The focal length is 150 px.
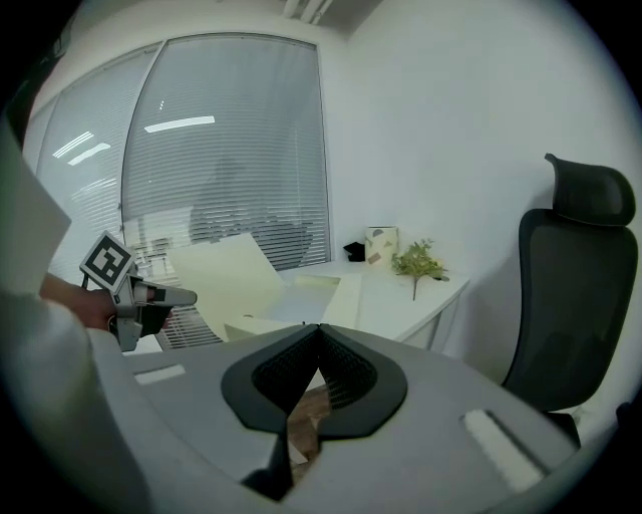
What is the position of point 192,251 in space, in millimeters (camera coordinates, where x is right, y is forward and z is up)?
(-353, 339, 3)

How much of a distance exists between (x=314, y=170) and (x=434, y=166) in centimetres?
58.3

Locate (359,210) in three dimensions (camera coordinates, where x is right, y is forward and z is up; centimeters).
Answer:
(22.3, 86.5, 25.0)

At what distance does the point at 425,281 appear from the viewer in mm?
484

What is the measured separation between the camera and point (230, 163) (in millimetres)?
596

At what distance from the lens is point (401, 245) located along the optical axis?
2.342 feet

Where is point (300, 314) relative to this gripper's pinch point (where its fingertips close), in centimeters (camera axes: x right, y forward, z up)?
(-4.6, 25.3, -10.2)

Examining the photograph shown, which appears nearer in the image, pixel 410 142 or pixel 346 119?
pixel 410 142

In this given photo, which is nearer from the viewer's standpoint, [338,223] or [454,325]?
[454,325]

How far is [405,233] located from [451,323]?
46.0 centimetres

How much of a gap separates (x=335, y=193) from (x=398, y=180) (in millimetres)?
335

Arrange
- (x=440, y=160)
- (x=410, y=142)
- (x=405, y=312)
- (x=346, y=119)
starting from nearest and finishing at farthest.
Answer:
(x=405, y=312) < (x=440, y=160) < (x=410, y=142) < (x=346, y=119)

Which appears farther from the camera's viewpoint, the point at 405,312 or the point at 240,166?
the point at 240,166

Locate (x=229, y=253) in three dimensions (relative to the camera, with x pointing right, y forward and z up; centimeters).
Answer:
(-29.4, 43.8, -0.3)

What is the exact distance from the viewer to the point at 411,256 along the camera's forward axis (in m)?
0.542

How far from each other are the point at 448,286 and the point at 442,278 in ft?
0.239

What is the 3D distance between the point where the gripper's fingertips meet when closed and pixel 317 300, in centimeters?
33.0

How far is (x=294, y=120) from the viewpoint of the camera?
2.186 feet

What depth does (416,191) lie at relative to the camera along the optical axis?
59.8 cm

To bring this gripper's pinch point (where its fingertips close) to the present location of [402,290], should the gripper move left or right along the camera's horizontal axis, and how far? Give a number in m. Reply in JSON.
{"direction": "right", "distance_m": 0.267}

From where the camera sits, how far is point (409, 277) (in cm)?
53.8

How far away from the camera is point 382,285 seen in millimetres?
499

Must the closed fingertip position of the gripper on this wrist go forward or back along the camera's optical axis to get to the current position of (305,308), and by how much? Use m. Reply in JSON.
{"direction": "forward", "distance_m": 0.281}

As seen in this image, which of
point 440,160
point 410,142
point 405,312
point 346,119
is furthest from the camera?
point 346,119

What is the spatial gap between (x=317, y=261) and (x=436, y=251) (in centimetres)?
59.8

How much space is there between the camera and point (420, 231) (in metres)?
0.617

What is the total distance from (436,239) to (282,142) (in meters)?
0.872
